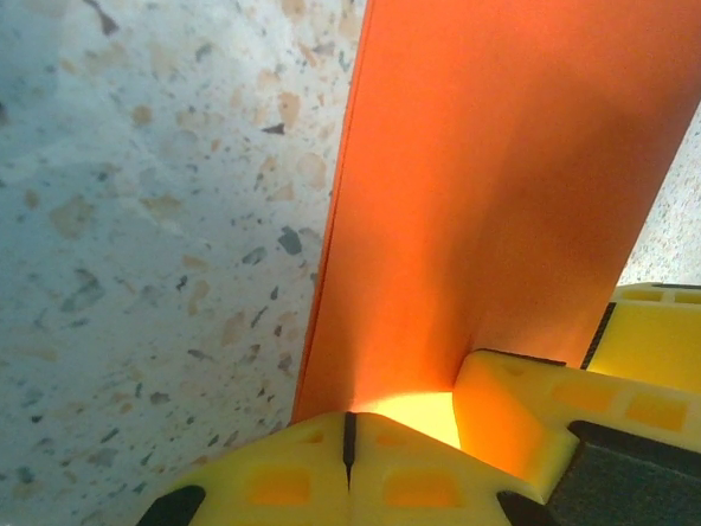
Depth-wise, the point at (506, 398) exceeds the point at (301, 175) by 0.024 m.
The distance between the camera and the point at (592, 390) comes out to 0.084 m.
Of the point at (565, 267) and the point at (261, 398), the one with the larger depth is the point at (565, 267).
